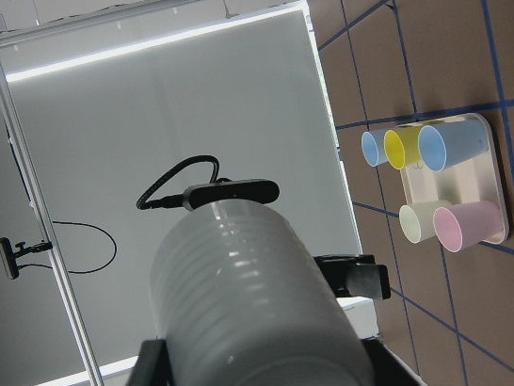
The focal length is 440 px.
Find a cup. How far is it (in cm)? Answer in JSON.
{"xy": [463, 224], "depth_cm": 68.7}
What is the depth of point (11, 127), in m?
1.252
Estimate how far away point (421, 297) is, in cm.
107.6
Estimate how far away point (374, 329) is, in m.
1.580
